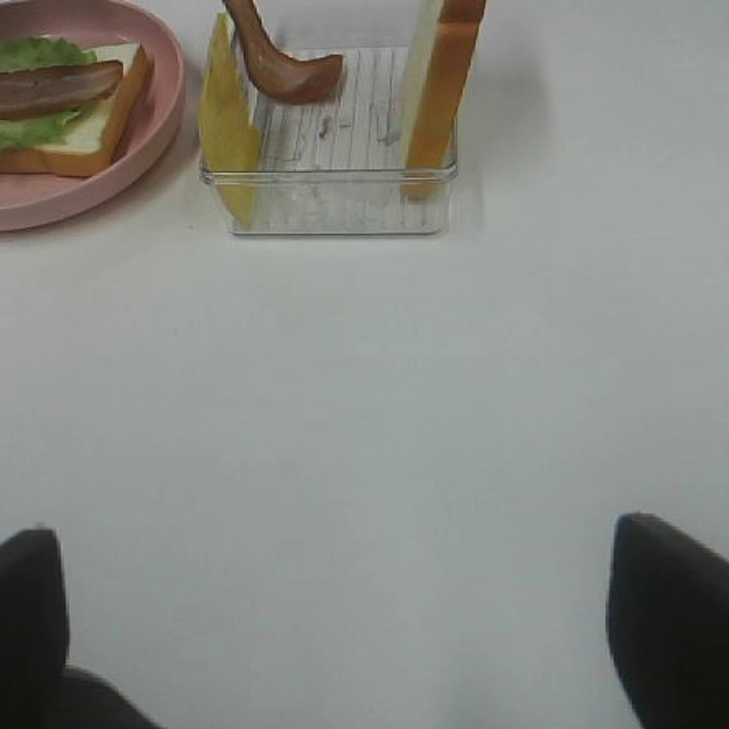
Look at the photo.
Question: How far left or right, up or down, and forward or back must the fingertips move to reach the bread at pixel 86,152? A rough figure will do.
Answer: Left: 0.13m, up: 0.02m, forward: 0.38m

